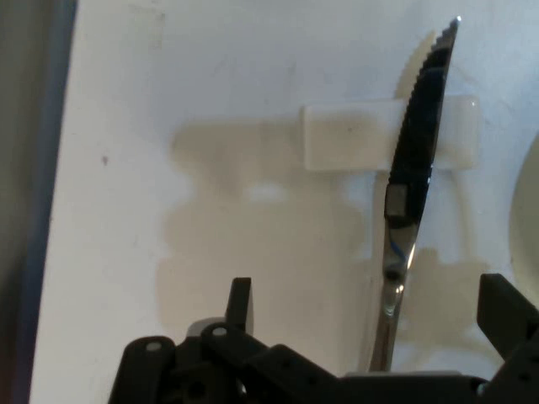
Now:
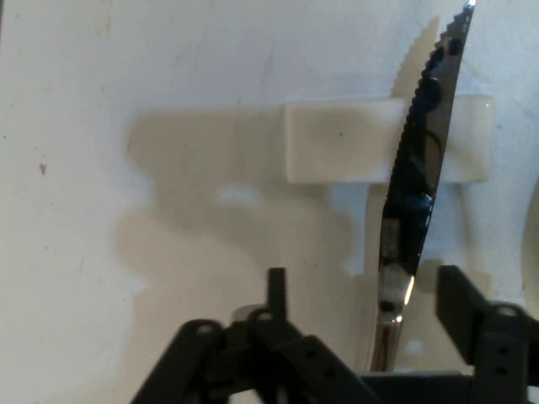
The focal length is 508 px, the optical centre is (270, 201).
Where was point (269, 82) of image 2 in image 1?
[291, 87]
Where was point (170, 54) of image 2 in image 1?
[209, 65]
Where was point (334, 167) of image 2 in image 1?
[345, 157]
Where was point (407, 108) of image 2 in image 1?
[405, 107]
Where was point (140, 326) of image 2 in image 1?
[183, 294]
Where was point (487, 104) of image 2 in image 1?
[473, 103]
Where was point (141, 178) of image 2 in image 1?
[185, 168]
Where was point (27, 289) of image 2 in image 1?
[90, 262]
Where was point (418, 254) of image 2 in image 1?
[417, 231]
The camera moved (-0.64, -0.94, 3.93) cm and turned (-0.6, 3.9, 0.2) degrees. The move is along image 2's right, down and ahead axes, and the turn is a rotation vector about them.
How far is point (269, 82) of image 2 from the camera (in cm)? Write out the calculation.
Same point in image 1: (291, 87)
Lens distortion: small
With the camera's turn undone = (291, 87) rotated by (0.6, -3.9, -0.2) degrees = (256, 81)
Disparity in x = 256 - 269 = -13 px
Pixels from centre = 256 - 270 = -14 px
Depth = (focal length · move right - pixels from centre · move ahead) / disparity = (508 · (-0.64) - (-14) · 3.93) / (-13) = (-325.12 - (-55.02)) / (-13) = -270.1 / (-13) = 20.8 cm
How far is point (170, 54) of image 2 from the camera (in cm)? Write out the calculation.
Same point in image 1: (209, 65)
Lens distortion: small
With the camera's turn undone = (209, 65) rotated by (0.6, -3.9, -0.2) degrees = (173, 58)
Disparity in y = 58 - 54 = 4 px, too small to triangulate
Depth ≈ 20.7 cm
